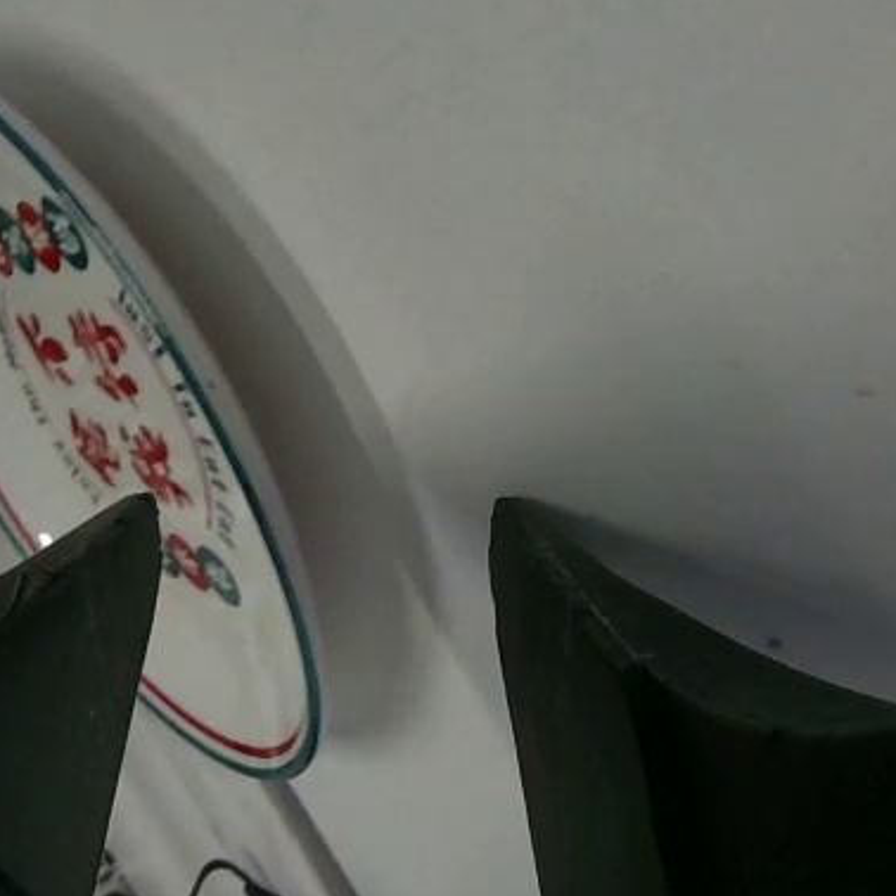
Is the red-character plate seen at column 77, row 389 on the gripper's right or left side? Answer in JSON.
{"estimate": "left"}
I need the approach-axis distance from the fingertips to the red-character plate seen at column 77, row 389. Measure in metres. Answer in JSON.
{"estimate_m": 0.086}
